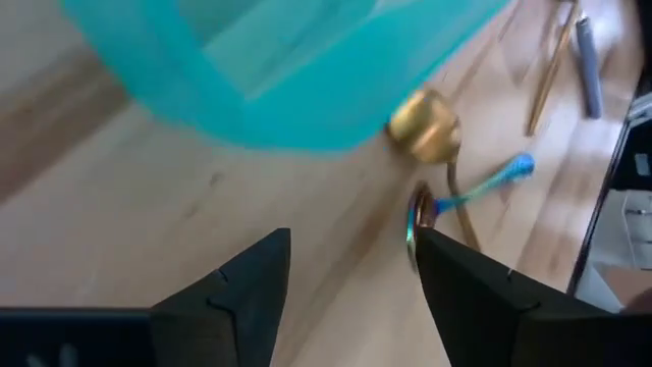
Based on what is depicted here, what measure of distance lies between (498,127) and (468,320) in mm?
160

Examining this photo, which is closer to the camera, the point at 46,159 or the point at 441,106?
the point at 46,159

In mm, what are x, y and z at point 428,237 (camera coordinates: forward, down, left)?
(97, 15, -29)

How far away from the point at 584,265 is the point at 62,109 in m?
0.392

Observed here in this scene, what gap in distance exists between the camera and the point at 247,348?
0.063 m

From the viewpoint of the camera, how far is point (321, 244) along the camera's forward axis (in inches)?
4.92

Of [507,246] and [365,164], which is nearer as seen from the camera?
[365,164]

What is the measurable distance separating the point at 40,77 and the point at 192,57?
0.035m

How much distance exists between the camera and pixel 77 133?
0.262 feet

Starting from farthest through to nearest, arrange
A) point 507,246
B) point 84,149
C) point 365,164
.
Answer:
1. point 507,246
2. point 365,164
3. point 84,149

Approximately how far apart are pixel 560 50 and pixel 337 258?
0.256m

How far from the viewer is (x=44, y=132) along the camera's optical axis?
76 mm

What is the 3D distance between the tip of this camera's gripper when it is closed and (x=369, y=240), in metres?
0.031

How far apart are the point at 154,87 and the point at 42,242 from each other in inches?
1.83

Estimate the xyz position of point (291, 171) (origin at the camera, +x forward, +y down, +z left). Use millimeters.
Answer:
(116, -5, 13)

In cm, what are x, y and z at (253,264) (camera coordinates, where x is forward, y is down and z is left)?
(7.6, 1.8, 1.7)

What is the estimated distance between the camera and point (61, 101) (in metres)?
0.078

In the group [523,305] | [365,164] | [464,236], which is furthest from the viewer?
[464,236]

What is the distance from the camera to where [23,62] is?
0.241ft

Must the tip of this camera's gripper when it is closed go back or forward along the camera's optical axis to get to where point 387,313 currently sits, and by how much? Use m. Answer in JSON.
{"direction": "forward", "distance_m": 0.039}

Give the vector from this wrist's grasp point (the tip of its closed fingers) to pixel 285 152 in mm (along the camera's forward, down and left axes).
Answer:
(5, -31, 25)

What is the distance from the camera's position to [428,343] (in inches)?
6.59

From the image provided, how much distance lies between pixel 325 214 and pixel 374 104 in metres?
0.051

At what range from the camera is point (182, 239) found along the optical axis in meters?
0.095

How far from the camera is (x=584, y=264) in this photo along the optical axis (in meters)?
0.306

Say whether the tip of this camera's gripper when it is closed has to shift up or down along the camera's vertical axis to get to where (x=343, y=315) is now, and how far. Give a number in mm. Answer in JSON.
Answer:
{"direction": "down", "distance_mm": 33}

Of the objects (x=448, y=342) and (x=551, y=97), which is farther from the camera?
(x=551, y=97)
